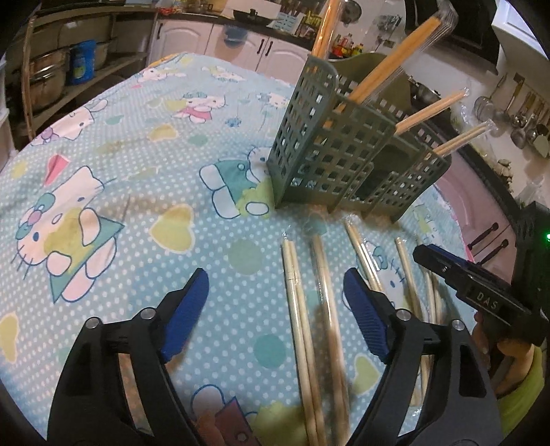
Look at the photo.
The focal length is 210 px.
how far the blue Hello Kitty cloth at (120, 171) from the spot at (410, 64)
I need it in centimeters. A straight line from the blue Hello Kitty cloth at (120, 171) to the spot at (410, 64) would be 186.0 cm long.
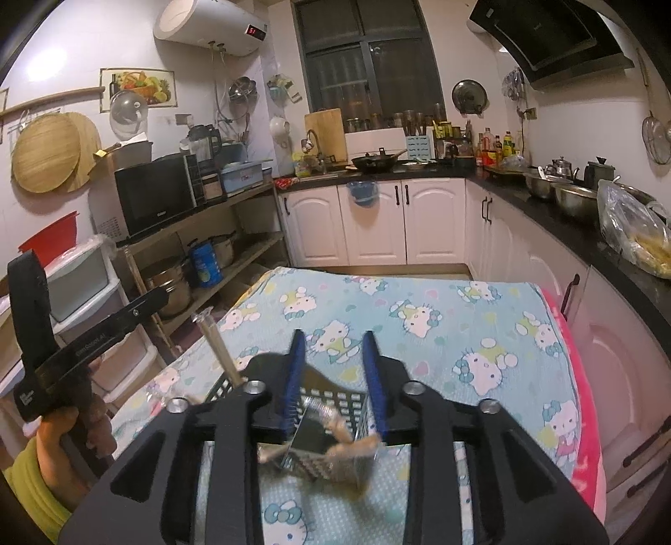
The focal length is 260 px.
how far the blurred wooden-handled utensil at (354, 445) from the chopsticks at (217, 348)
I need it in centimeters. A straight line from the blurred wooden-handled utensil at (354, 445) to the chopsticks at (217, 348) would be 18.8 cm long.
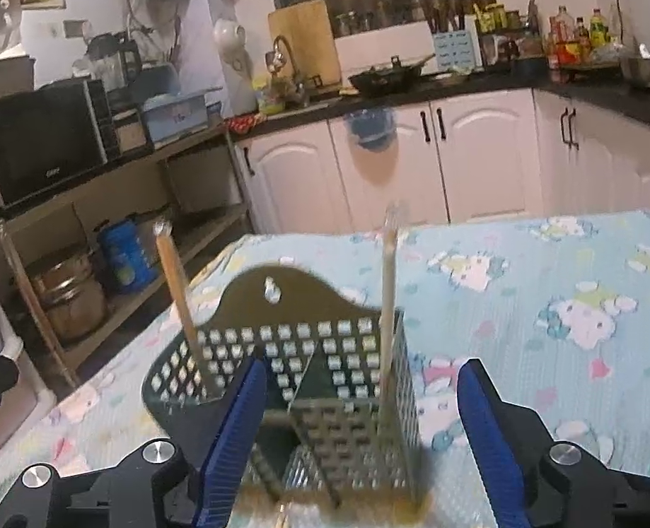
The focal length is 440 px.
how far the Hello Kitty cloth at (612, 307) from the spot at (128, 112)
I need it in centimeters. A straight line from the Hello Kitty cloth at (612, 307) to the spot at (128, 112) would be 135.6 cm long.
